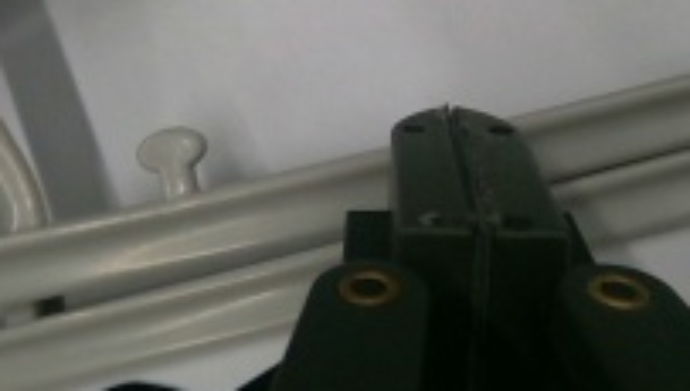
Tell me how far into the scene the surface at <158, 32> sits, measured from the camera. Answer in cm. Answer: I'd estimate 14 centimeters.
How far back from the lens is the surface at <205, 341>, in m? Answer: Looks like 0.10 meters.
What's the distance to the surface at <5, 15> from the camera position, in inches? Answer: The depth is 6 inches.
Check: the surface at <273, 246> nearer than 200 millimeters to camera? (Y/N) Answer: Y
